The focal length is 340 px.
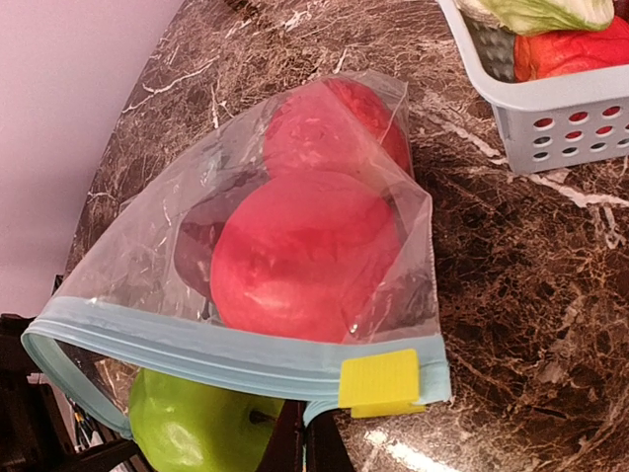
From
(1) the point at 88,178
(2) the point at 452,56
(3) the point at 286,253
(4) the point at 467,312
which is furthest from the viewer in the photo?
(1) the point at 88,178

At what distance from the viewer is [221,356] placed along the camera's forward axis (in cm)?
8.7

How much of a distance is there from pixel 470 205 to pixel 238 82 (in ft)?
0.850

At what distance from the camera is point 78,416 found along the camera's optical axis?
14.22 inches

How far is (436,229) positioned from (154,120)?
0.404 metres

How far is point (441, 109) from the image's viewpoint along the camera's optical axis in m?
0.184

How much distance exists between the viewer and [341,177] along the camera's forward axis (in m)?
0.131

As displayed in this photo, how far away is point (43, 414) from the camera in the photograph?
14.3 centimetres

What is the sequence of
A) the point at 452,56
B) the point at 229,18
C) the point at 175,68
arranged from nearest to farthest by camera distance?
1. the point at 452,56
2. the point at 229,18
3. the point at 175,68

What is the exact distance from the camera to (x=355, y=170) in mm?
137

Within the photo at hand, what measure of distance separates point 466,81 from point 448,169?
0.200 feet

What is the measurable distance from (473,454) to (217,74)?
1.335ft

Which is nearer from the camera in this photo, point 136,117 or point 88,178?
point 136,117

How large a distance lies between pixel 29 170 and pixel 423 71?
63.2 cm

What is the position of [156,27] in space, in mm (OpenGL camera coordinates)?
(-315, 421, -540)

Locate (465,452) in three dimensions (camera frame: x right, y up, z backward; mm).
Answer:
(75, -106, -132)

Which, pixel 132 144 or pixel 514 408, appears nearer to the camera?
pixel 514 408

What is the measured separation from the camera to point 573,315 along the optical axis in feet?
0.400

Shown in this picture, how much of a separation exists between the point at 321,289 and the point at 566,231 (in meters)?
0.124

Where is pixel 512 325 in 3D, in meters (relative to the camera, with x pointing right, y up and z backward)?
(0.094, -0.042, -0.138)

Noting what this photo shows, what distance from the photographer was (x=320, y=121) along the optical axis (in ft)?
0.480

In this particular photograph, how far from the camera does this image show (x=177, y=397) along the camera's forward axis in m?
0.115

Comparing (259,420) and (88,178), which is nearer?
(259,420)
